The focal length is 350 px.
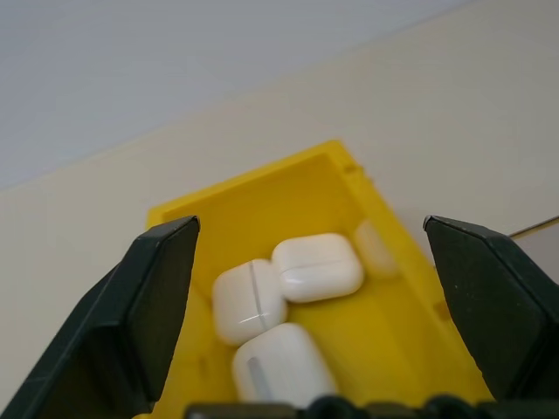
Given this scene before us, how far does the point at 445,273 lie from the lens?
0.306ft

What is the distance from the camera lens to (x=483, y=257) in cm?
7.5

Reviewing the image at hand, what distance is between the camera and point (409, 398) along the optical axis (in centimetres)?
15.1

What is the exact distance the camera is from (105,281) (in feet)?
0.215

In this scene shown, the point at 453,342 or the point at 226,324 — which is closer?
the point at 453,342

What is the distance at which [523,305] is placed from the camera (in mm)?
63

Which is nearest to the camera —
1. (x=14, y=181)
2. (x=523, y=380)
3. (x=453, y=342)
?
(x=523, y=380)

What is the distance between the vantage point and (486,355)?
74 millimetres

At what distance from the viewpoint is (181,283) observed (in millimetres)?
84

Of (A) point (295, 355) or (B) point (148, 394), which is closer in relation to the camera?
(B) point (148, 394)

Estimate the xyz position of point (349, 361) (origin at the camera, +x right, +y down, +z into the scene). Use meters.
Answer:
(0.035, 0.076, 0.172)

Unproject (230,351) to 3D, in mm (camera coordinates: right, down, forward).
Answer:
(-27, 77, 189)

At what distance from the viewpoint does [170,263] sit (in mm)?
76

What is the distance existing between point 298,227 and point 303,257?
0.068 ft

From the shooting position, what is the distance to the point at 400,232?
13.4 cm

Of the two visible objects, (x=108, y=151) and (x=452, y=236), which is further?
(x=108, y=151)

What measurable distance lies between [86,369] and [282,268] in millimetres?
143

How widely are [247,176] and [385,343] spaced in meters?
0.111

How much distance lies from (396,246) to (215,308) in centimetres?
11.1

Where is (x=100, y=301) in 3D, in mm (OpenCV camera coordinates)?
(-32, 16, 61)

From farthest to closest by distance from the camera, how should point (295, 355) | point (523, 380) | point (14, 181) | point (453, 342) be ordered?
1. point (14, 181)
2. point (295, 355)
3. point (453, 342)
4. point (523, 380)

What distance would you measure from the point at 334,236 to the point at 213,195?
0.240 ft

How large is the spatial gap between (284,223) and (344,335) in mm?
70
